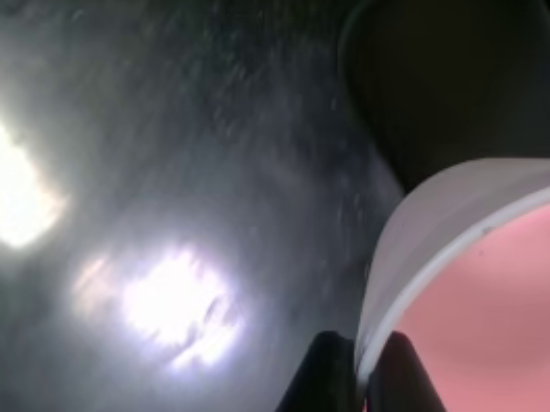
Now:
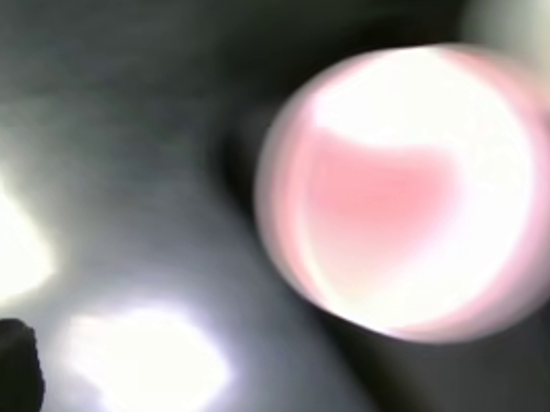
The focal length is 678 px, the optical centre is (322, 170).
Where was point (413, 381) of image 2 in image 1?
hidden
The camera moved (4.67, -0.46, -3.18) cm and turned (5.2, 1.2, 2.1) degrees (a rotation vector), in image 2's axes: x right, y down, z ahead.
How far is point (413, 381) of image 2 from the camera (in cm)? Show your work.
In image 1: hidden, so can't triangulate
Estimated depth: about 28.0 cm
